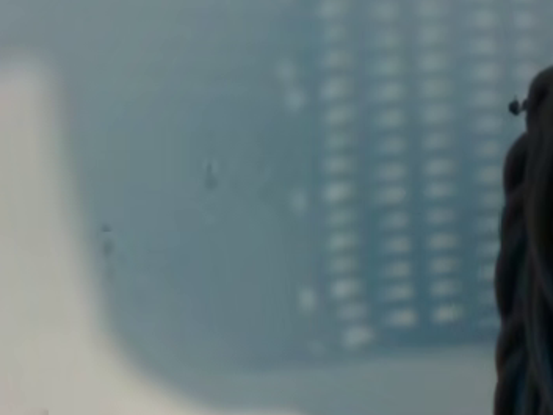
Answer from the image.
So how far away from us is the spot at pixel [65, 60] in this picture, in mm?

About 177 mm

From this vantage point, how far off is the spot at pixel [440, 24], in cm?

About 20.1 cm

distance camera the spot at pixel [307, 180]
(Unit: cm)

About 19.7 cm

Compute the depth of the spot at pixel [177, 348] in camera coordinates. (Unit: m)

About 0.193 m

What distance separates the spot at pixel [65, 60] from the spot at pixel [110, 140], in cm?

About 2.0 cm

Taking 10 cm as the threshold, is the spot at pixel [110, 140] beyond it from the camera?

Yes

